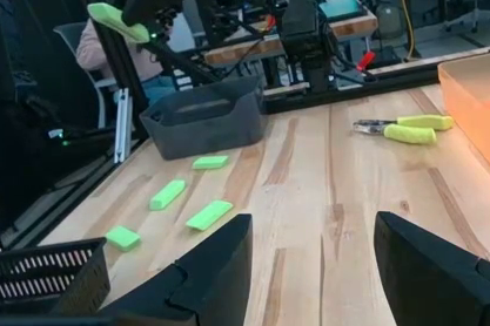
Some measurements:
The gripper lines up with the dark basket @ [49, 278] by moving to the left.
With respect to the fingertips, the small green block @ [120, 236] shows up on the left side of the frame.
